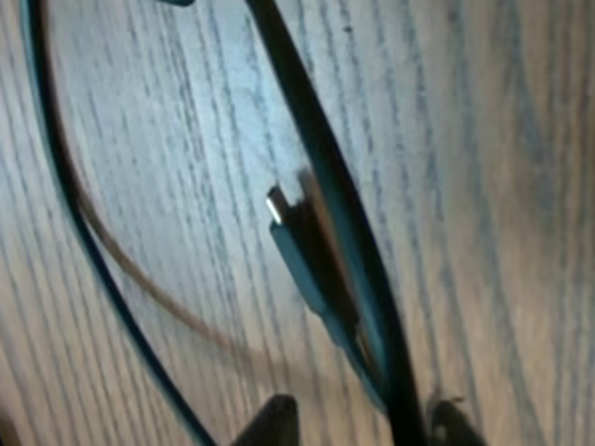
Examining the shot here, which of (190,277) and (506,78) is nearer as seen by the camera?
(506,78)

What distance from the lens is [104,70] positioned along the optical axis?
6.51 inches

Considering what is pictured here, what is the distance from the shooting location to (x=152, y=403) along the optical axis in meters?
0.21

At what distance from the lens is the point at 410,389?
0.306 ft

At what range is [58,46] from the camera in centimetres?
17.0

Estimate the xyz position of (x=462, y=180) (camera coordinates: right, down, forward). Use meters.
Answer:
(0.034, -0.009, 0.131)

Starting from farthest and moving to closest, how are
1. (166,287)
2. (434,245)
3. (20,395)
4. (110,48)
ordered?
(20,395), (166,287), (110,48), (434,245)

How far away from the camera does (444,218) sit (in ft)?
0.45

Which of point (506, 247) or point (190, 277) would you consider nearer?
point (506, 247)

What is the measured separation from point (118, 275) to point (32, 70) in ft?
0.20

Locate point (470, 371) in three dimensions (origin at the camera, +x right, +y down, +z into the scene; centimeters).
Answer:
(4.1, 3.5, 14.9)

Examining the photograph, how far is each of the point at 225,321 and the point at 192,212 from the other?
3.2cm

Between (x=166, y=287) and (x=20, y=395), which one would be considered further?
(x=20, y=395)

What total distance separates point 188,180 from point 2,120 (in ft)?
0.21

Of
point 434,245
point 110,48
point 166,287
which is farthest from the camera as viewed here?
point 166,287

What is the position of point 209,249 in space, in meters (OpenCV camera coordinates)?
(-0.022, 0.007, 0.172)

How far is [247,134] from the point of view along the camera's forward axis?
15.2 centimetres

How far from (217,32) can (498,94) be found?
0.210ft

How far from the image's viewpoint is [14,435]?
25.5cm

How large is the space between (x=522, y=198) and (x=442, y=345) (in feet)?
0.14

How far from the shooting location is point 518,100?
4.71 inches

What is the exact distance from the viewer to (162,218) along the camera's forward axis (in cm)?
17.6

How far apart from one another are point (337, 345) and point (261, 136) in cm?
5.5
